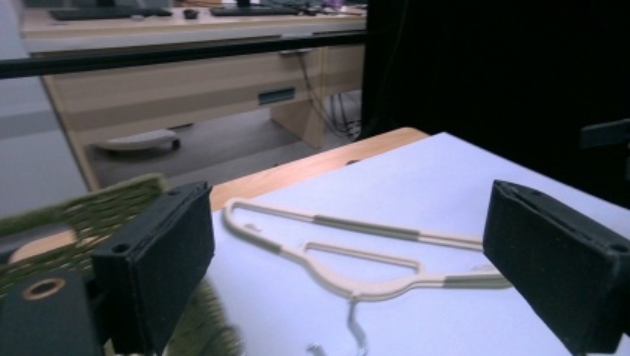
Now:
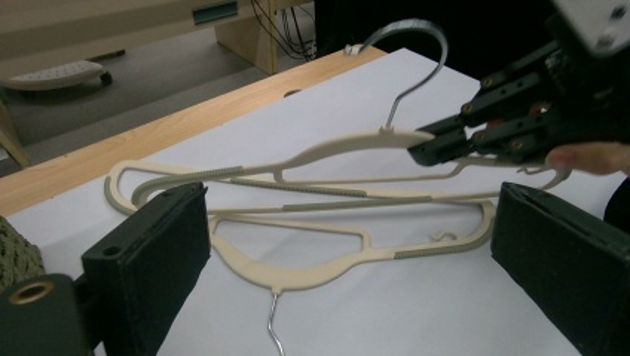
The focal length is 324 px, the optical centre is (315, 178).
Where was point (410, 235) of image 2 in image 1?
[456, 269]
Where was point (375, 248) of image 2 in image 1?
[428, 273]
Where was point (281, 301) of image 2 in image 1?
[359, 308]
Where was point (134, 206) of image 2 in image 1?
[246, 231]
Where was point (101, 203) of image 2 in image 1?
[221, 228]
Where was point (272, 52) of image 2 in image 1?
[319, 129]
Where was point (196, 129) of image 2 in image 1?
[281, 183]
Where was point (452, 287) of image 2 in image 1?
[491, 308]
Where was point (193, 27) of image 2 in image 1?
[256, 106]
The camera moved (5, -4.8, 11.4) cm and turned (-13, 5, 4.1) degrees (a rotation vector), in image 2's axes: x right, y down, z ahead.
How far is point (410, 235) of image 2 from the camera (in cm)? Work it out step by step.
Match in image 1: (456, 269)
Lens distortion: small
With the camera's turn undone = (456, 269) rotated by (13, -5, -4.1) degrees = (423, 183)
Disparity in y = 183 - 235 = -52 px
Pixels from centre = 183 - 178 = 5 px
Depth = (focal length · move down - pixels from centre · move ahead) / disparity = (324 · (-4.8) - 5 · 11.4) / (-52) = (-1555.2 - 57) / (-52) = -1612.2 / (-52) = 31.0 cm
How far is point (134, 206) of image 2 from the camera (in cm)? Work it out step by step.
Match in image 1: (246, 231)
Lens distortion: small
With the camera's turn undone = (246, 231) rotated by (13, -5, -4.1) degrees = (218, 163)
Disparity in x = 218 - 134 = 84 px
Pixels from centre = 218 - 315 = -97 px
Depth = (focal length · move right - pixels from centre · move ahead) / disparity = (324 · 5 - (-97) · 11.4) / 84 = (1620 - (-1105.8)) / 84 = 2725.8 / 84 = 32.5 cm
